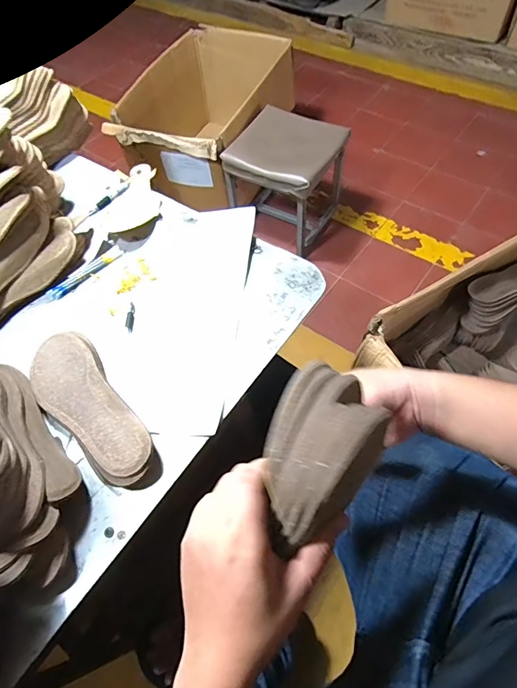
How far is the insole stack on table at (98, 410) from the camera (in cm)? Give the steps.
Edges: (45, 341), (136, 483)
True size ≈ 21.1 cm
Apparent size = √((136 − 45)² + (483 − 341)²) = 169 px
Focal length ≈ 400 px
Distance from the camera = focal length × true size / apparent size = 400 × 21.1 / 169 = 49.9 cm
